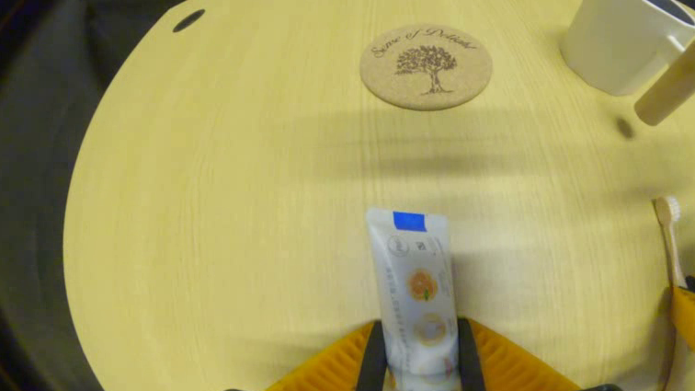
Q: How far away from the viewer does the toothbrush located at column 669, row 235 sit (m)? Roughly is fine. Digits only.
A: 0.10
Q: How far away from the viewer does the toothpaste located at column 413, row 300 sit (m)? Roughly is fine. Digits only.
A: 0.11
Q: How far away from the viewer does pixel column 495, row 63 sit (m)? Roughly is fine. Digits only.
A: 0.18
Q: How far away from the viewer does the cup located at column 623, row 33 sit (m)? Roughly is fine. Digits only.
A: 0.10
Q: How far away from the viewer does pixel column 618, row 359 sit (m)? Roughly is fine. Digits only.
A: 0.10
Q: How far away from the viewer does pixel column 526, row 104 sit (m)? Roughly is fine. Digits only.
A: 0.17
